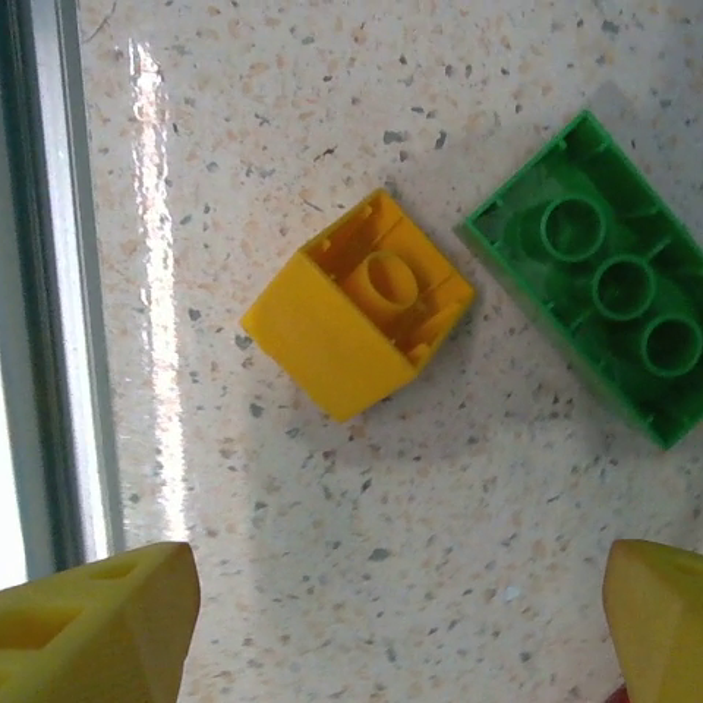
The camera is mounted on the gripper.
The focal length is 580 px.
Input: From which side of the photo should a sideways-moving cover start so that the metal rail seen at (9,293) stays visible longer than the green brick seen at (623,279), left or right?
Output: right
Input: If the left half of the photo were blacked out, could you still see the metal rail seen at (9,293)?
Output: no
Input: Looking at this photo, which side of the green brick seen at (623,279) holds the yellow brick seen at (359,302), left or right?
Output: left
